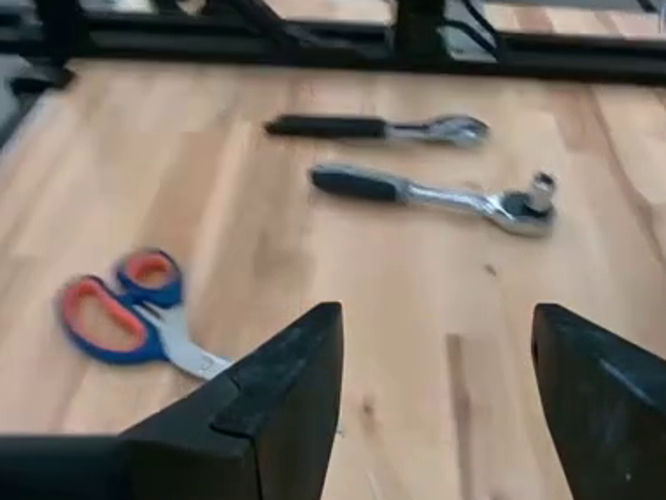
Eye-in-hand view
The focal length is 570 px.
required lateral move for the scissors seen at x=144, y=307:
left
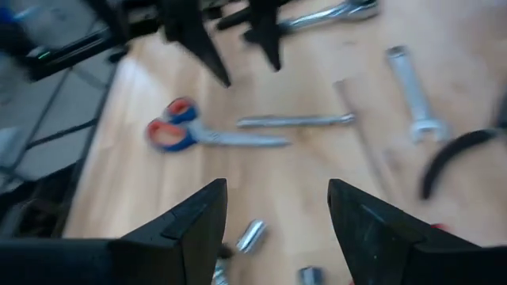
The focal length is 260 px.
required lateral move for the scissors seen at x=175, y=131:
left
